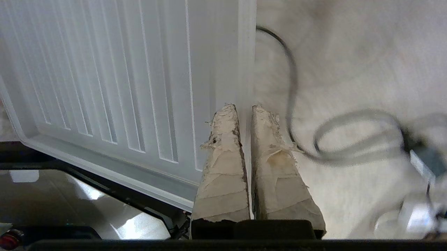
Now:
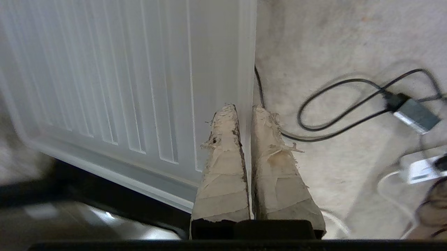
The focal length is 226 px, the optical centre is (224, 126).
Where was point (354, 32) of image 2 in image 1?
[389, 66]
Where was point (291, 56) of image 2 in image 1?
[324, 75]
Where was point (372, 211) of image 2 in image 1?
hidden
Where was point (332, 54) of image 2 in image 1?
[363, 82]
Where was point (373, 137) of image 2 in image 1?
[382, 173]
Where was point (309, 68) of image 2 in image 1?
[338, 91]
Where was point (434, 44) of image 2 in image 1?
out of view
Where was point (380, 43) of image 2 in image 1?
[410, 82]
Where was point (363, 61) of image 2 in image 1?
[390, 96]
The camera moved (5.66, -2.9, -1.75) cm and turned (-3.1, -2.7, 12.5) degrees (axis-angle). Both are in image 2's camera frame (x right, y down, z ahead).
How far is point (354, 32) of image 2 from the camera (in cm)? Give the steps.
In image 1: (389, 66)
Lens distortion: small
Corrected for the turn = (389, 66) rotated by (3.1, 2.7, -12.5) degrees = (390, 13)
Parallax in x = 390 - 354 = 36 px
Pixels from centre = 390 - 224 = 166 px
Depth = (focal length * move right - pixels from centre * move ahead) / parallax = (226 * 5.66 - 166 * (-1.75)) / 36 = (1279.16 - (-290.5)) / 36 = 1569.66 / 36 = 43.6 cm
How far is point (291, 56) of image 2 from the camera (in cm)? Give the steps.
In image 1: (324, 75)
Lens distortion: small
Corrected for the turn = (324, 75) rotated by (3.1, 2.7, -12.5) degrees = (323, 38)
Parallax in x = 323 - 291 = 32 px
Pixels from centre = 323 - 224 = 99 px
Depth = (focal length * move right - pixels from centre * move ahead) / parallax = (226 * 5.66 - 99 * (-1.75)) / 32 = (1279.16 - (-173.25)) / 32 = 1452.41 / 32 = 45.4 cm
